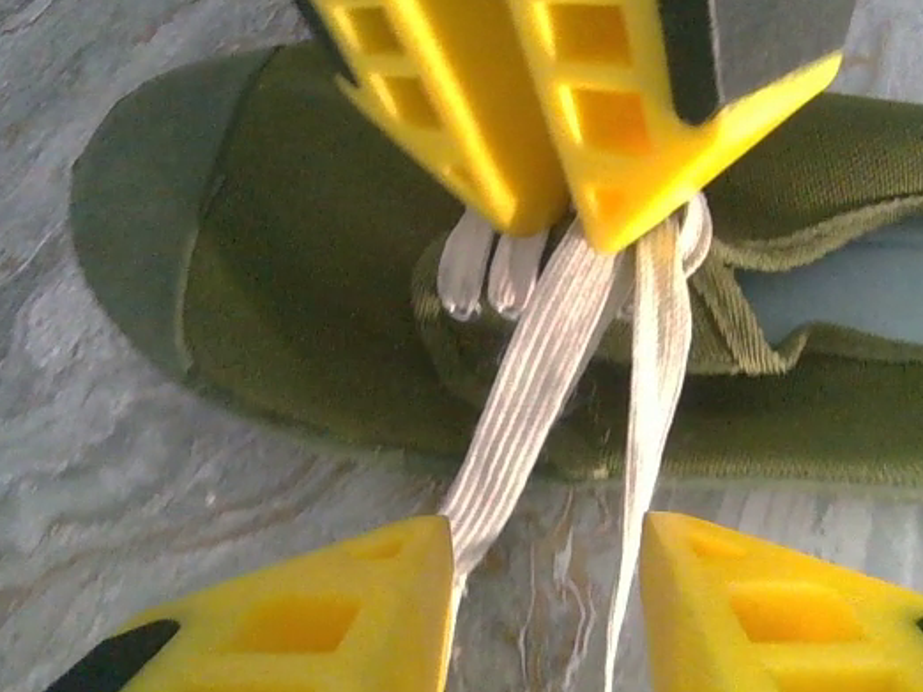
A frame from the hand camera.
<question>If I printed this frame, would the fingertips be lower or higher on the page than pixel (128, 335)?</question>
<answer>lower</answer>
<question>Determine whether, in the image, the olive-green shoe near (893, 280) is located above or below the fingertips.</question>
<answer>above</answer>
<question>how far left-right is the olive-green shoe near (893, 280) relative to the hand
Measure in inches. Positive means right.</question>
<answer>2.7</answer>
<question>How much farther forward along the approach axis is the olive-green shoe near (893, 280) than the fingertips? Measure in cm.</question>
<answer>5.7</answer>
